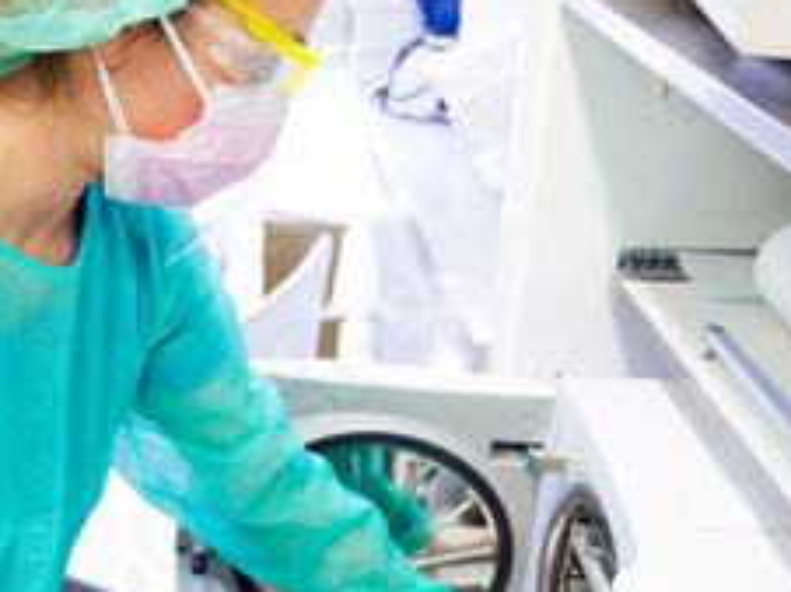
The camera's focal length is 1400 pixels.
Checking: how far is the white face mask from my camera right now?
84.2 centimetres.
